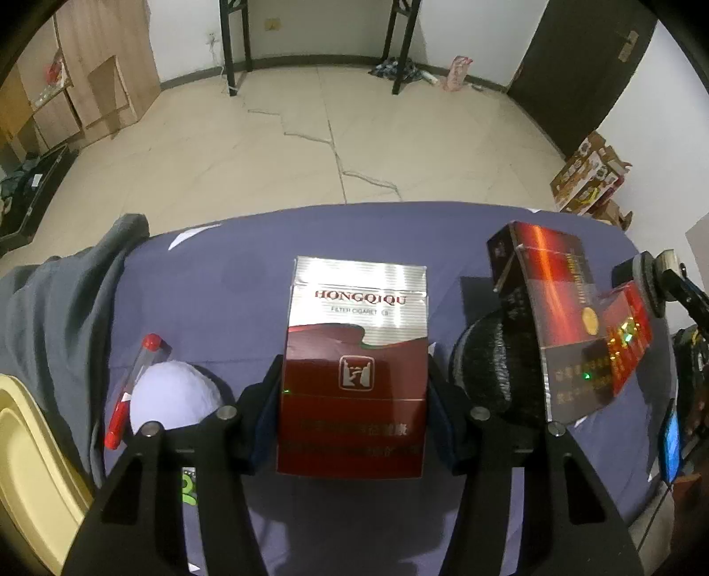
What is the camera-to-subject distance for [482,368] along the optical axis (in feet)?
0.384

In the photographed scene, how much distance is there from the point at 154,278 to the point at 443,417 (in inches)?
7.12

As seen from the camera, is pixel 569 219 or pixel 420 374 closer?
pixel 420 374

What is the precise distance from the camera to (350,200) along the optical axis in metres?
0.808

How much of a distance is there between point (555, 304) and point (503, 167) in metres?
1.297

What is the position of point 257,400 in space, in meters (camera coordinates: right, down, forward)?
(-0.032, 0.038, 0.082)

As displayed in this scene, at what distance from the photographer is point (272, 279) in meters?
0.155

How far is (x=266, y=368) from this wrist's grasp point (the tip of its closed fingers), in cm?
4.8

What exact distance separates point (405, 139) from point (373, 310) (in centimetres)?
111.2

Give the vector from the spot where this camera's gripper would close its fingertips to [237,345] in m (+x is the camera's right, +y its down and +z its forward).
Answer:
(-0.064, -0.003, 0.010)

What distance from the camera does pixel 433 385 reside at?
92 mm

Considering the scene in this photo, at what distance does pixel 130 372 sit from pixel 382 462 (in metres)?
0.155

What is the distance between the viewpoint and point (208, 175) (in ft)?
2.589

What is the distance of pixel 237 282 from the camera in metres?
0.152

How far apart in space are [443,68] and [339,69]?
30.88 inches

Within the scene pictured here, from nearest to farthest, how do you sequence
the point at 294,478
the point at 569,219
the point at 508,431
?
the point at 508,431, the point at 294,478, the point at 569,219

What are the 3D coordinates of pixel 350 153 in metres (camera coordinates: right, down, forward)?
(-0.006, -0.494, 0.906)

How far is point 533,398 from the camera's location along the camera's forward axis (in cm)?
8.1

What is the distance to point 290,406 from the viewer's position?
0.090 m

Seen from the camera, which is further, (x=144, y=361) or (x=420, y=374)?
(x=144, y=361)

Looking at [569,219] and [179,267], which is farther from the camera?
[569,219]

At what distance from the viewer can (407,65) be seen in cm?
124.4

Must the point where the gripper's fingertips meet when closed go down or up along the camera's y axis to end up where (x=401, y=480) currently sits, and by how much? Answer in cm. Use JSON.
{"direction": "down", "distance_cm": 7.4}

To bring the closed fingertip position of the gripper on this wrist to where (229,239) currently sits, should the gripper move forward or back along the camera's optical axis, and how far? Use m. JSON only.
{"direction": "forward", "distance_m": 0.029}

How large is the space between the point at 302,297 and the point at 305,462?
0.064m

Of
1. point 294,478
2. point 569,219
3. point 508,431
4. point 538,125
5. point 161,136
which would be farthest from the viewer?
point 538,125

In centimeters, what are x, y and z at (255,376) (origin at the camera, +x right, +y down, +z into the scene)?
(-5.3, 4.8, 13.6)
